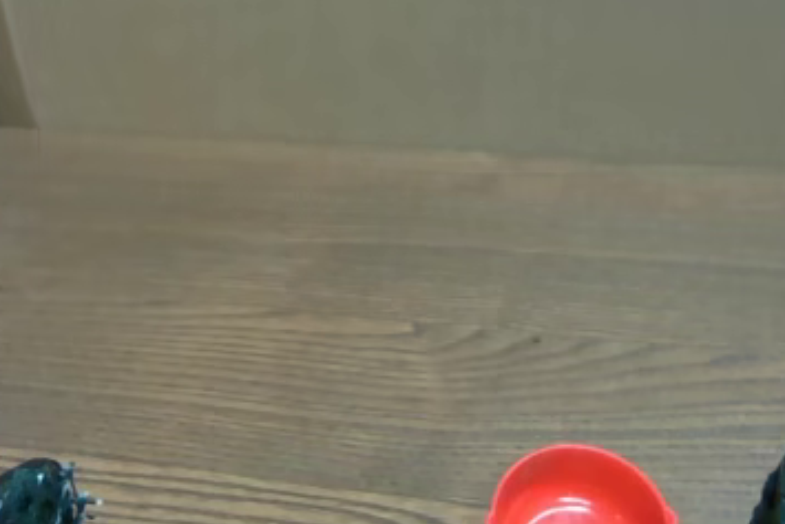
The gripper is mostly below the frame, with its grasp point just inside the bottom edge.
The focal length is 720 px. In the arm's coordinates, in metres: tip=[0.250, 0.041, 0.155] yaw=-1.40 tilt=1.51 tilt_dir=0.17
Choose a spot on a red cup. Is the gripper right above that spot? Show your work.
Red cup: pixel (582, 522)
Going straight down, the gripper lands: below the image
Error right in the image: about 0.062 m
Error up in the image: about 0.123 m
Image right, in the arm's axes = (cos(yaw), sin(yaw)) = (cos(-1.40), sin(-1.40)) = (0.170, -0.985)
Image up, in the arm's axes = (-sin(yaw), cos(yaw)) = (0.985, 0.170)
Move = error right * image right + error up * image up = 0.062 * (0.170, -0.985) + 0.123 * (0.985, 0.170) = (0.132, -0.040) m
Goal = tip + move = (0.250, 0.041) + (0.132, -0.040) = (0.382, 0.001) m
Length of the move = sqrt(0.132^2 + (-0.040)^2) = 0.138 m
Lined up (within 0.02 m)? 0.138 >= 0.02, so no
